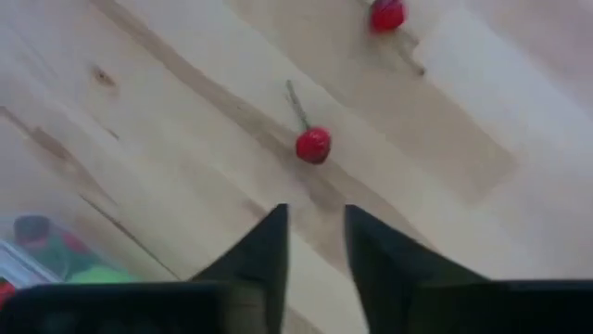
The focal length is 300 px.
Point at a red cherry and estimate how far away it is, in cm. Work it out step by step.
Position in the image: (313, 142)
Edge pixels: (313, 127), (313, 163)
Span in pixels = 163 - 127 = 36 px
Real span ≈ 2.3 cm
Depth = focal length · real span / span in pixels = 300 · 2.3 / 36 = 19.2 cm
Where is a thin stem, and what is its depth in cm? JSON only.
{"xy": [297, 107], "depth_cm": 19.7}
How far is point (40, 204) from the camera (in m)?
0.232
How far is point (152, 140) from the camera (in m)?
0.213
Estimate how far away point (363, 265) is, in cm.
8.6
